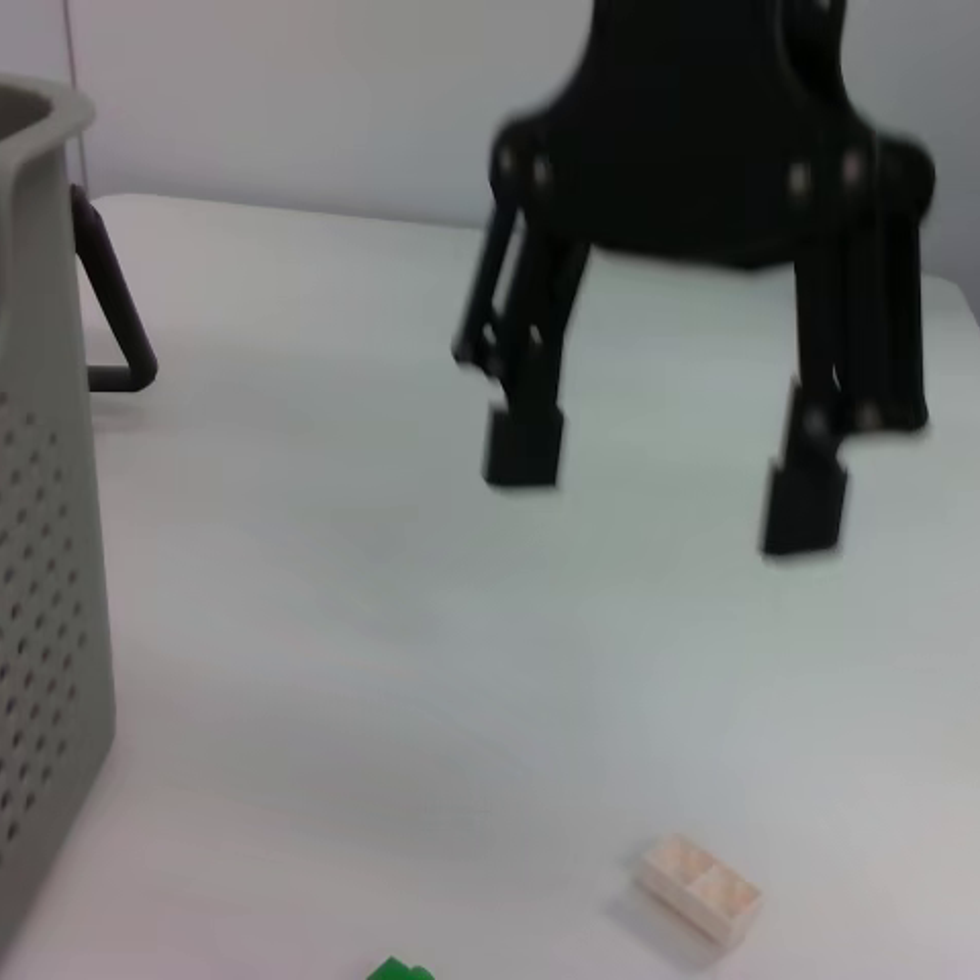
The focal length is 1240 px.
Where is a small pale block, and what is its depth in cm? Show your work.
Position in the image: (709, 897)
Opposite edges: (650, 852), (749, 924)
Size in the image = √((749 − 650)² + (924 − 852)²) = 122 px
Physical size ≈ 3.2 cm
Depth = focal length × physical size / size in the image = 1240 × 3.2 / 122 = 32.5 cm
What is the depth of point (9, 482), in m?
0.282
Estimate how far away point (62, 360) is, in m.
0.303
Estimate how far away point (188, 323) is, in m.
0.667
